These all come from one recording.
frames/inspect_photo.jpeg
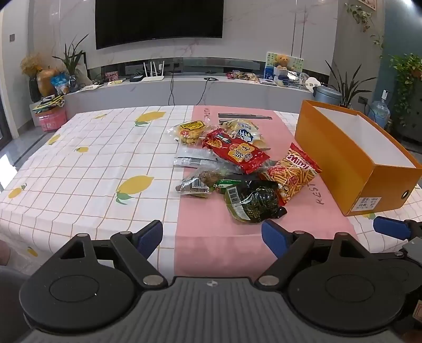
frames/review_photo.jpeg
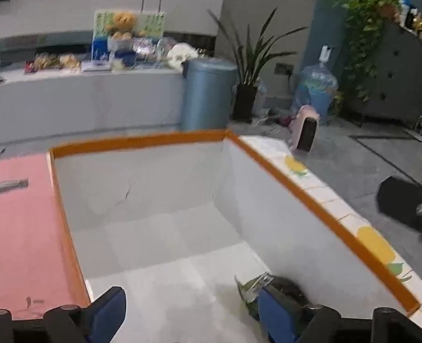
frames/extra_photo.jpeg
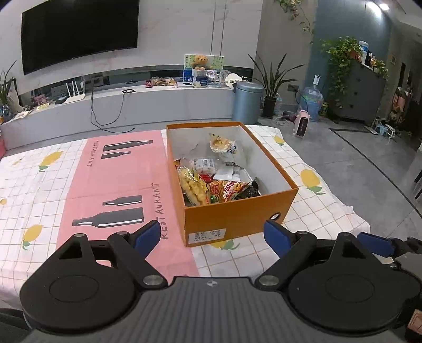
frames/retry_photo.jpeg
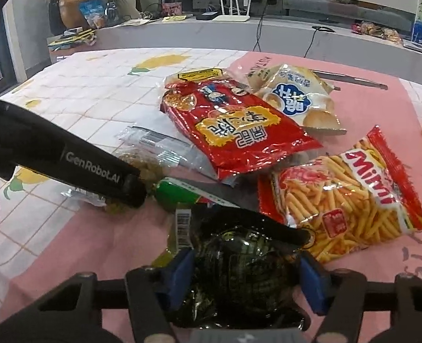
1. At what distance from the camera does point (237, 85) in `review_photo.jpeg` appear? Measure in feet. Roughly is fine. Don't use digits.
six feet
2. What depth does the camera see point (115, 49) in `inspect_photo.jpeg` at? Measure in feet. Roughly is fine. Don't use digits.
five feet
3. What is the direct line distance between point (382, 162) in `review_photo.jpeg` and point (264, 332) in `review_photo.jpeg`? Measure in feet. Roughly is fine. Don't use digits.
six feet
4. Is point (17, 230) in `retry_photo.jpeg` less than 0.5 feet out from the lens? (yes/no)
no
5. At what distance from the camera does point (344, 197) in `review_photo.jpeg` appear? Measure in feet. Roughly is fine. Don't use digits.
five feet
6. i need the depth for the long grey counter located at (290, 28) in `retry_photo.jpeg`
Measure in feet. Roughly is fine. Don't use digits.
four feet
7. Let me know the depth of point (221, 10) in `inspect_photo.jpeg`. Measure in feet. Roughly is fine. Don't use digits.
four feet
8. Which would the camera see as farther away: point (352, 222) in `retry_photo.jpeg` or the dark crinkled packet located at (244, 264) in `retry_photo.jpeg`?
point (352, 222) in `retry_photo.jpeg`
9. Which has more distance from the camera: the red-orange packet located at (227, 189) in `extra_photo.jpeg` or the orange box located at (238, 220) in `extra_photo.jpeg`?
the red-orange packet
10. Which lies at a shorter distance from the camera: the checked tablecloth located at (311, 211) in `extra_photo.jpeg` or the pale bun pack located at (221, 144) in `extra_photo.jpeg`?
the checked tablecloth
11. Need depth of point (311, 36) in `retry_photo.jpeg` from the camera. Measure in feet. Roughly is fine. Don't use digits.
four feet
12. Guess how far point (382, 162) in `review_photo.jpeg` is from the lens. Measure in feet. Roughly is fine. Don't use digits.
six feet
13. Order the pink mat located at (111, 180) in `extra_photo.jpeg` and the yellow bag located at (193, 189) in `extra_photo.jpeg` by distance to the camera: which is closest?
the yellow bag
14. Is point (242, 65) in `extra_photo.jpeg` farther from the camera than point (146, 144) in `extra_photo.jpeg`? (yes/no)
yes
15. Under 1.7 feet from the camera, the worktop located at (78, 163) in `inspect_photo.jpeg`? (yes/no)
yes
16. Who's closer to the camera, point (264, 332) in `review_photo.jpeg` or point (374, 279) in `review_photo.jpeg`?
point (374, 279) in `review_photo.jpeg`
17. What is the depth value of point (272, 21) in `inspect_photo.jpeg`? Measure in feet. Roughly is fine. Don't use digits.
four feet
